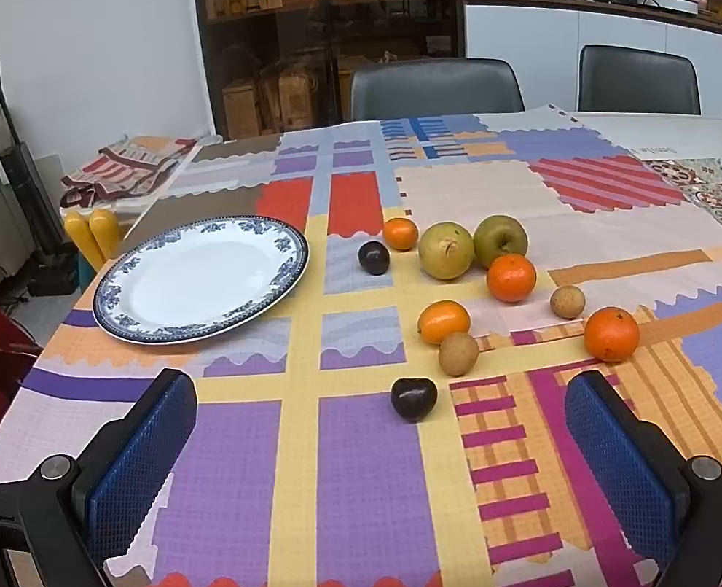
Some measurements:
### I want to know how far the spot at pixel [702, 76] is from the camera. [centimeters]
It's 119.1 centimeters away.

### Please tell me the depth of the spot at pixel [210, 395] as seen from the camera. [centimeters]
Its depth is about 30.3 centimeters.

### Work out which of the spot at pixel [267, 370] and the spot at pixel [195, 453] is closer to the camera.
Going with the spot at pixel [195, 453].

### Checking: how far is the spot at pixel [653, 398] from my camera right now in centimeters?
About 25.3 centimeters from the camera.

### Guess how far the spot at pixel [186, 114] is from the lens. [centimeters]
Looks like 164.6 centimeters.

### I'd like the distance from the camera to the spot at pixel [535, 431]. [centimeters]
Looks like 25.3 centimeters.

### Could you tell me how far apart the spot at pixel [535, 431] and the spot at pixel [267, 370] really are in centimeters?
That's roughly 19.0 centimeters.

